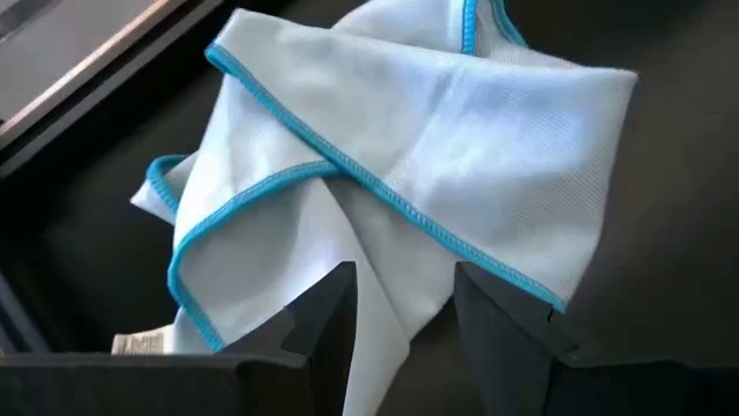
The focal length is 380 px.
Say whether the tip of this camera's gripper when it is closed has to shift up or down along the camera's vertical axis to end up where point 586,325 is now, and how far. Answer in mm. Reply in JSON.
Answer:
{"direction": "down", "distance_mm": 31}

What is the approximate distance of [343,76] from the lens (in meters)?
0.15

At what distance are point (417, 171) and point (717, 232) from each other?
5.33 inches

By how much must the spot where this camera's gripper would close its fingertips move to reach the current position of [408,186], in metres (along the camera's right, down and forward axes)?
(0.004, -0.029, 0.036)

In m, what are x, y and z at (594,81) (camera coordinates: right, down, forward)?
(0.079, -0.046, 0.131)

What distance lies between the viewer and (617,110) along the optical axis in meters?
0.13

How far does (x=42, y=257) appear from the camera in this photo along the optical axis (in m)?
0.19

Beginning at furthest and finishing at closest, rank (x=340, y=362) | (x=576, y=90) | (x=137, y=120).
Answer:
(x=137, y=120) > (x=576, y=90) > (x=340, y=362)

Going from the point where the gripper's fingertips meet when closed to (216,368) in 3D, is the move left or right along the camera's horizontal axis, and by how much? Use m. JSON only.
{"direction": "left", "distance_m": 0.025}

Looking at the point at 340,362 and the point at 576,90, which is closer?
the point at 340,362

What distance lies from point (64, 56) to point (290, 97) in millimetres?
133

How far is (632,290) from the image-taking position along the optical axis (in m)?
0.16

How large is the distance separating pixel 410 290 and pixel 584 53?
0.14m

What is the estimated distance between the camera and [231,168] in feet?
0.49

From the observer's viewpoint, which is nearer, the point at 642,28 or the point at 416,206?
the point at 416,206

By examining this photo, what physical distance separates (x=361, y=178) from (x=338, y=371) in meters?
0.08

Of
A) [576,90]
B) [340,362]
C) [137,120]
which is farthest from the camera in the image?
[137,120]

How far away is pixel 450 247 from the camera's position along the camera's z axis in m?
0.14

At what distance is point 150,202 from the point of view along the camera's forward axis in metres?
0.17

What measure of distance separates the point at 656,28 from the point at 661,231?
0.09 meters

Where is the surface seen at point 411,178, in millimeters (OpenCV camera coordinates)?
(15, -13, 147)

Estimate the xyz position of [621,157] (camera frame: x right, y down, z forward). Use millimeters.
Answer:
(112, -24, 167)

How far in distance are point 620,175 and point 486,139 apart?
73 mm

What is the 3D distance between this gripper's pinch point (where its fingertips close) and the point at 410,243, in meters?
0.05

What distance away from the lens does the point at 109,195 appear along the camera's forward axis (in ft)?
0.63

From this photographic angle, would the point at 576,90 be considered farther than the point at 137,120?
No

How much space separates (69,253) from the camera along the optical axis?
193 mm
